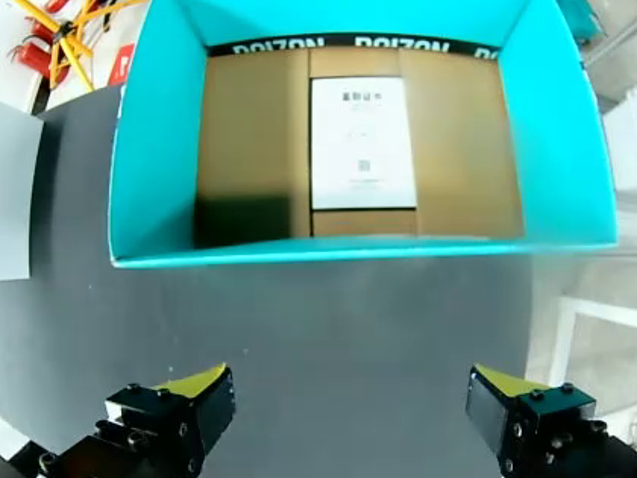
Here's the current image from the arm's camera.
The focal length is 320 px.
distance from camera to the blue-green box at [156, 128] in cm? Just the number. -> 27.1
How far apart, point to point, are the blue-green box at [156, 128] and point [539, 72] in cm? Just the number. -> 39.3
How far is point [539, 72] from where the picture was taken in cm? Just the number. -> 24.7
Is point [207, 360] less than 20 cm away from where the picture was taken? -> No
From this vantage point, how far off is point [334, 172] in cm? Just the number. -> 35.2
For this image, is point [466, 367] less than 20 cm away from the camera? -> No
